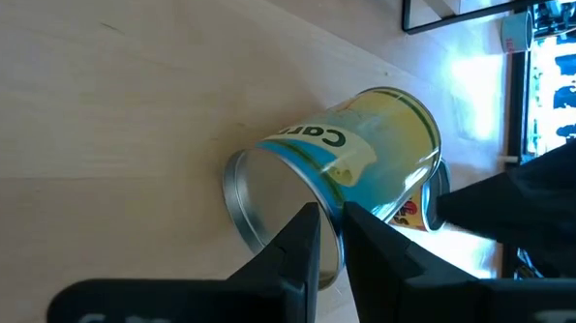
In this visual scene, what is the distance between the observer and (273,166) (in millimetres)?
139

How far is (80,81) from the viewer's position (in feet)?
0.37

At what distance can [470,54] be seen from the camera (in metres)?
0.41

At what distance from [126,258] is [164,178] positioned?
3.5cm

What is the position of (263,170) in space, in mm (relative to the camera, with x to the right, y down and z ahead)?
(-11, 4, 143)

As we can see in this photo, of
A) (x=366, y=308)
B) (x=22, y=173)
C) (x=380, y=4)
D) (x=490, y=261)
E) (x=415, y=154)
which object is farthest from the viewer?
(x=490, y=261)

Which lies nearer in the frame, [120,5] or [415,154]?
[120,5]

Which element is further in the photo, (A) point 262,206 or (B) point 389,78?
(B) point 389,78

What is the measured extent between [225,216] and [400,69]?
0.680ft

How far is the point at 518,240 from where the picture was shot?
13.9cm

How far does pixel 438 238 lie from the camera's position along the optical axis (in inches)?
14.08

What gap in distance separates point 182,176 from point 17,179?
5.6 centimetres

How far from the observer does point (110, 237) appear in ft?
0.40

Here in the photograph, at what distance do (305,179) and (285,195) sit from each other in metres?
0.04

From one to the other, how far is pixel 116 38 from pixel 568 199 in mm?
192

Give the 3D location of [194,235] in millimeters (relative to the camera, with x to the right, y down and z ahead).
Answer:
(-44, 34, 147)

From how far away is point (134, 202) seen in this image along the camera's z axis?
0.13m

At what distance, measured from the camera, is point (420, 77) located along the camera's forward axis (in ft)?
1.00

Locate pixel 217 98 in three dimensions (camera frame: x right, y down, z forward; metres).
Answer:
(-0.034, -0.030, 0.152)

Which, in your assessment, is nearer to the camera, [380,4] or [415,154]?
[415,154]

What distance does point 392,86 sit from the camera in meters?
0.27

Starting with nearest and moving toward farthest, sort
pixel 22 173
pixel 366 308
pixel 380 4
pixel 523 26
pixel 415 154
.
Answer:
1. pixel 366 308
2. pixel 22 173
3. pixel 415 154
4. pixel 380 4
5. pixel 523 26

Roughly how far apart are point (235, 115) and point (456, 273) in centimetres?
12.4
